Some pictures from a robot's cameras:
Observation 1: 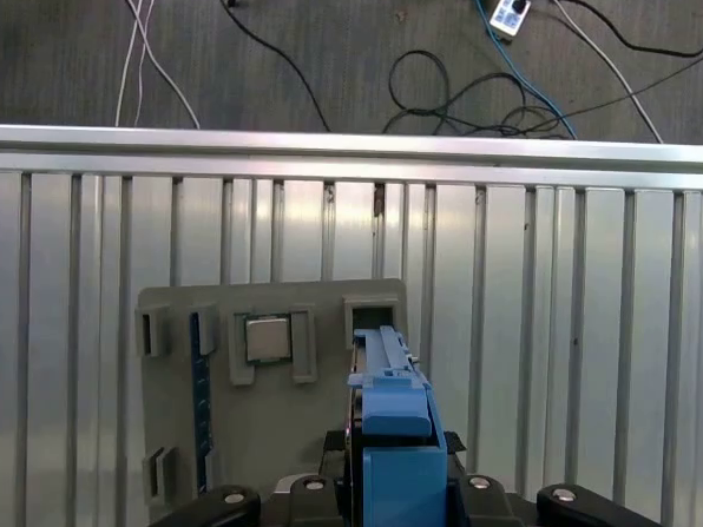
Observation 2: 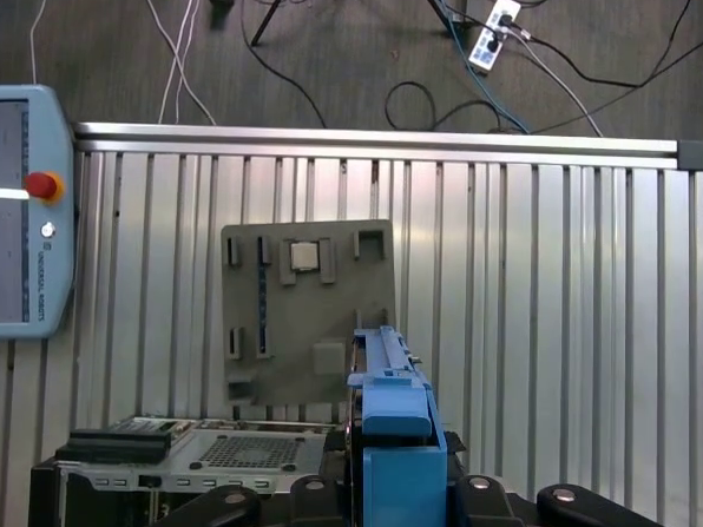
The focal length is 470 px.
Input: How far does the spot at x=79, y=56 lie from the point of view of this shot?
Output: That's 147.9 cm.
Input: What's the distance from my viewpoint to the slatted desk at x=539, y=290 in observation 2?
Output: 57.2 cm from the camera.
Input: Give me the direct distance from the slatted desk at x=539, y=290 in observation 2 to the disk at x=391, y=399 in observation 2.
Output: Approximately 49.7 cm.
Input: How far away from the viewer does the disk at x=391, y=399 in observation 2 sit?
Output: Close to 12.7 cm.
